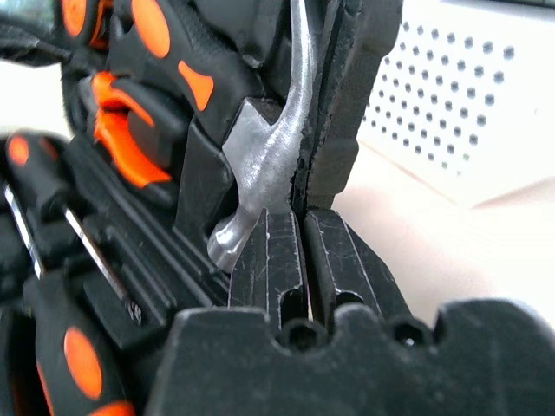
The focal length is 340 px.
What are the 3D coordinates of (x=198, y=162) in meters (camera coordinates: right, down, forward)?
(-0.028, -0.016, 0.129)

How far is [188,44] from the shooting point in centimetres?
12.0

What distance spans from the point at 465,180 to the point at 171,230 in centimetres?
21.5

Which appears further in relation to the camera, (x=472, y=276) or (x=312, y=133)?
(x=472, y=276)

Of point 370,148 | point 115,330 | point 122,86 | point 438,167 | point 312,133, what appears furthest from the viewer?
point 370,148

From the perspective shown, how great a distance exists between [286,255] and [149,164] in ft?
0.409

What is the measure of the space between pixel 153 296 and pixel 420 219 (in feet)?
0.618

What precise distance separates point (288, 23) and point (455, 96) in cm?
19.5

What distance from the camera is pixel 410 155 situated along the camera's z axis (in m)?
0.289

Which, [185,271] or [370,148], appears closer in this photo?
[185,271]

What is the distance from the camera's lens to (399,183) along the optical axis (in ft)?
0.923

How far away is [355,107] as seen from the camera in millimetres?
84

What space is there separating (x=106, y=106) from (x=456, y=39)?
0.229 metres

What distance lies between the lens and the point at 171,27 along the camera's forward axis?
0.123 m

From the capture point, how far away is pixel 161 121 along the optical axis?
145 millimetres

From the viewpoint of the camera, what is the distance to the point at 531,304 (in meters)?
0.188

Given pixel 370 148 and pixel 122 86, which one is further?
pixel 370 148

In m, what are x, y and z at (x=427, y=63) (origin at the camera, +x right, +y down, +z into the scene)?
(0.115, -0.106, 0.254)

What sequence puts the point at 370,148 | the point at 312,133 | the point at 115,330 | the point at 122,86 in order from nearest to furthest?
1. the point at 312,133
2. the point at 115,330
3. the point at 122,86
4. the point at 370,148

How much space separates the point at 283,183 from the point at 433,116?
8.39 inches

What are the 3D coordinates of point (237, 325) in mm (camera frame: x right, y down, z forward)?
(-5, 17, 49)

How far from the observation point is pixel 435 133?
0.264 meters

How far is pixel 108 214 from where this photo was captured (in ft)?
0.547
